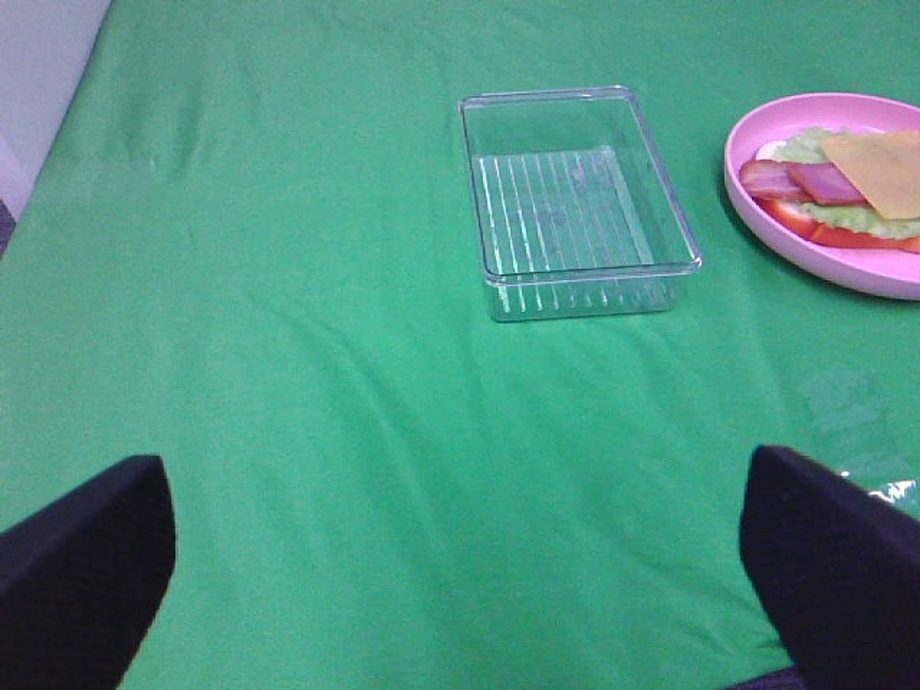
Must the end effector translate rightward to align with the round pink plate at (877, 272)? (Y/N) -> Y
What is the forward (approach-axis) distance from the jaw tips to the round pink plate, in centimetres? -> 32.2 cm
